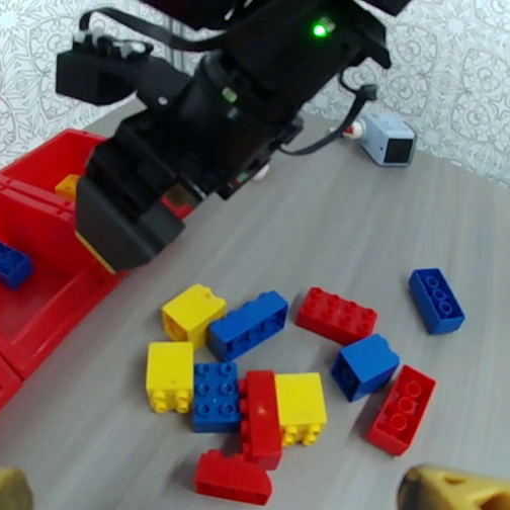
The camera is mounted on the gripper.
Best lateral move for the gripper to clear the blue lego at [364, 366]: left.
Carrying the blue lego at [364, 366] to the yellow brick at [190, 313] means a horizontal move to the left in the frame.
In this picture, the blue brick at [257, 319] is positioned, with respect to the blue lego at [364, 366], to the left.
